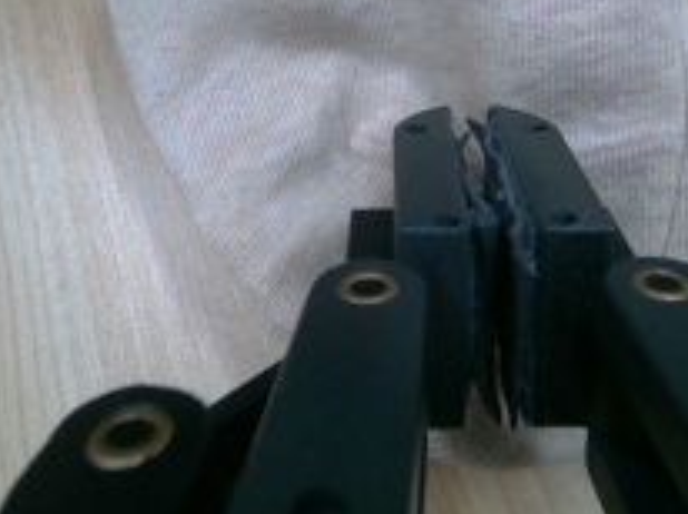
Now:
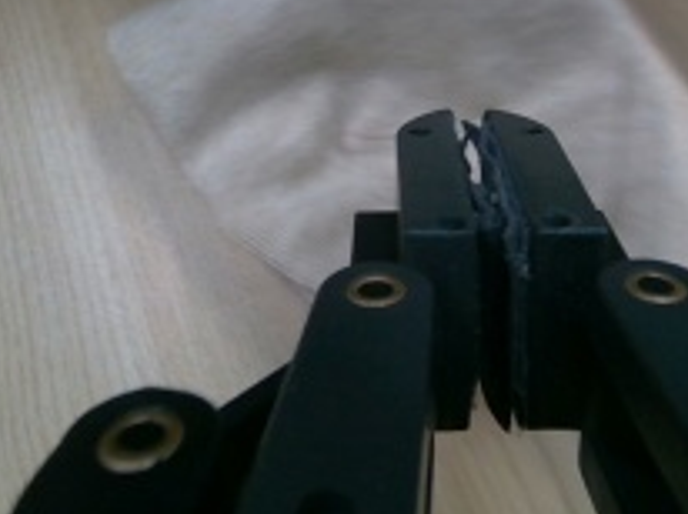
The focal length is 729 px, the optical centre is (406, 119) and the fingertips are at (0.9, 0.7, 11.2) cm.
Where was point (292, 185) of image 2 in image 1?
[285, 182]
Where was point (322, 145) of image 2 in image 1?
[324, 139]
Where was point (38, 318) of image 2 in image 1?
out of view
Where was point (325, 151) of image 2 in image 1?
[328, 149]
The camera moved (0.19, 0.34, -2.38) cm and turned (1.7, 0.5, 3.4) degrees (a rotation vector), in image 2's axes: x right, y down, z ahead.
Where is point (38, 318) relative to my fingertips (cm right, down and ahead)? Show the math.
Match in image 1: out of view, so can't triangulate
Estimated depth ≈ 13.8 cm
Right of the camera = (x - centre x) · depth / focal length = (38 - 406) · 13.8 / 729 = -7.0 cm
Down from the camera = (y - centre y) · depth / focal length = (318 - 119) · 13.8 / 729 = 3.8 cm
From the fingertips = (right, down, depth) - fingertips = (-7.0, 3.8, 13.8) - (0.9, 0.7, 11.2) = (-7.9, 3.1, 2.6) cm
Between the fingers? no
